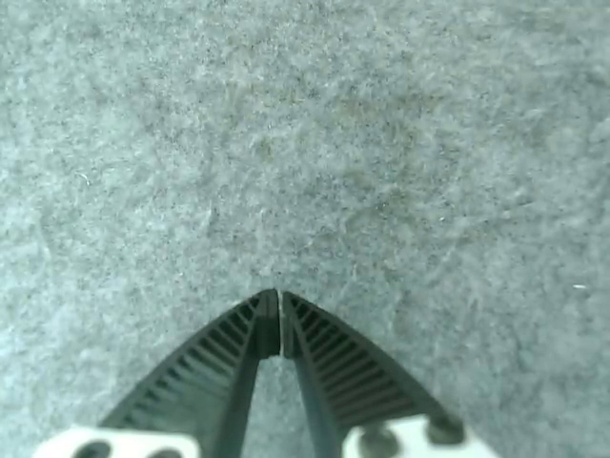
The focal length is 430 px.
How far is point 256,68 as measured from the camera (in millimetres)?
178

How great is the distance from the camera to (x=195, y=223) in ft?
0.521

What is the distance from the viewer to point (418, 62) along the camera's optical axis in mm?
183

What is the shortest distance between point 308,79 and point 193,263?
8.8 cm

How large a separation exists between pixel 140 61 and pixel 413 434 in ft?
0.550

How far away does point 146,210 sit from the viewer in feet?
0.522

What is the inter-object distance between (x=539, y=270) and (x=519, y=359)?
0.034m

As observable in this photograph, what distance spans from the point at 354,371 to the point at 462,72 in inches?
5.67

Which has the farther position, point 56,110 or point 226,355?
point 56,110

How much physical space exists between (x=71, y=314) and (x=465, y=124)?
165mm

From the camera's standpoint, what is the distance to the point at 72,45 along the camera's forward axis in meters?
0.175

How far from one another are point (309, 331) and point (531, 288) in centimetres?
9.7

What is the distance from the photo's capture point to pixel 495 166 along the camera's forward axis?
6.78 inches

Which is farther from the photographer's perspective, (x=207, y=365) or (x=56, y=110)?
(x=56, y=110)

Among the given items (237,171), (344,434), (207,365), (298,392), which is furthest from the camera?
(237,171)

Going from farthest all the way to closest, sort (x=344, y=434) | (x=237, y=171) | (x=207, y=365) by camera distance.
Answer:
1. (x=237, y=171)
2. (x=207, y=365)
3. (x=344, y=434)

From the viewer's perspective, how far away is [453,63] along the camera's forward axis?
0.603 ft

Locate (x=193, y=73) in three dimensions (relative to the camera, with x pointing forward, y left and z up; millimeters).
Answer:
(175, 44, 63)

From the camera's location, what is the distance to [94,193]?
0.523 feet

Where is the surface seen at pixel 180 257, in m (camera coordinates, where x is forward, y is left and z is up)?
(0.155, 0.044, -0.010)

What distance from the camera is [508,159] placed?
0.568ft

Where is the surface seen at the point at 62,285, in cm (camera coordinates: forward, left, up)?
(15.0, 8.4, -1.9)

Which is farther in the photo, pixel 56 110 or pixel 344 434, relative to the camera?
pixel 56 110
